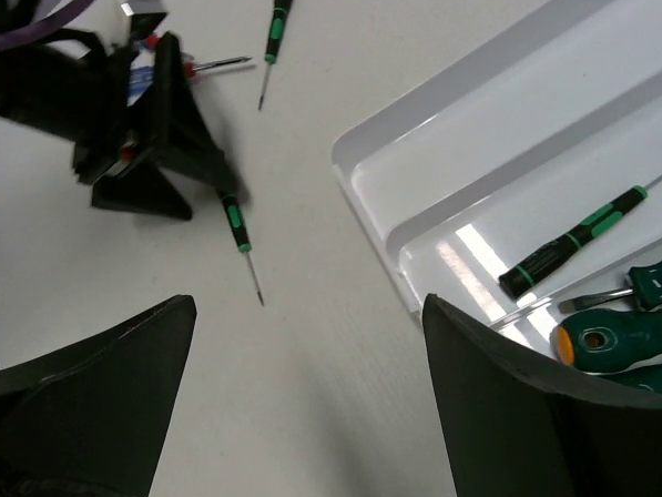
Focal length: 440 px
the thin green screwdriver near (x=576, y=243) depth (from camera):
26 cm
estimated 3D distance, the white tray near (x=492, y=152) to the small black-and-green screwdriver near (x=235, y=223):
21 cm
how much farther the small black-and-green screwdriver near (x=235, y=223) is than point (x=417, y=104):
5 cm
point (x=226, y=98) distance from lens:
42 cm
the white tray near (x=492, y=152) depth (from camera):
30 cm
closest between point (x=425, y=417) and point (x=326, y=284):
point (x=425, y=417)
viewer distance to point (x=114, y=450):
9 cm
